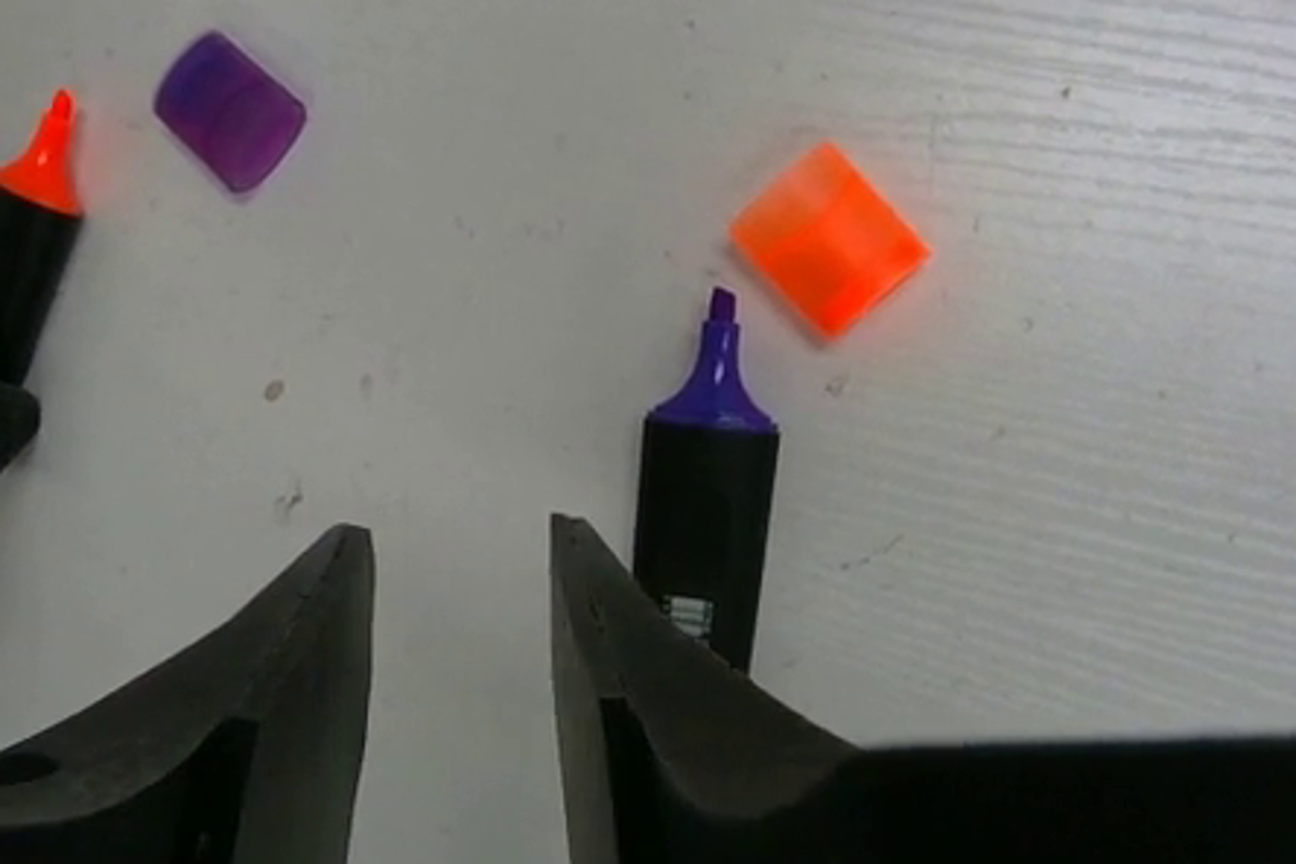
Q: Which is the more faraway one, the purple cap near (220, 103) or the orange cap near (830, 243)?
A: The purple cap
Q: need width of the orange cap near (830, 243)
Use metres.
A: 0.031m
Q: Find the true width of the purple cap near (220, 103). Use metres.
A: 0.034m
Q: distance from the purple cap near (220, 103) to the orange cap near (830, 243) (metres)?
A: 0.141m
